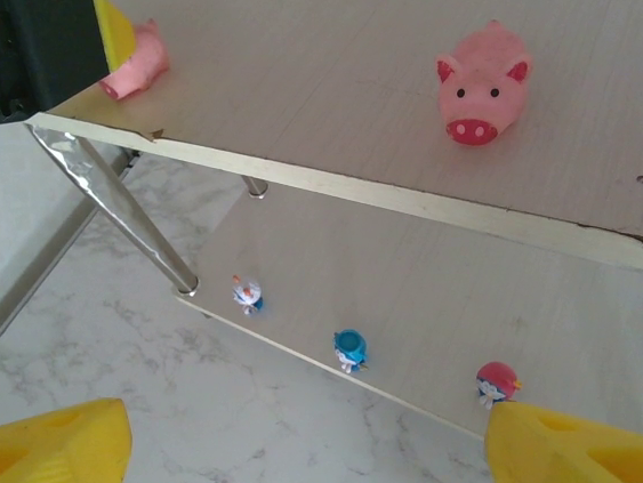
1. In terms of distance to the camera, which is greater: the white-and-blue figurine at (246, 295) or the blue-capped figurine at (348, 346)?
the white-and-blue figurine
2. Find the difference in distance from the camera, point (38, 359) versus the red-capped figurine at (496, 380).
Point (38, 359) is farther by 10.0 inches.
3. Nearer to camera: point (591, 177), or point (406, 409)?
point (591, 177)
4. depth of point (411, 122)
The camera is 7.5 inches from point (411, 122).
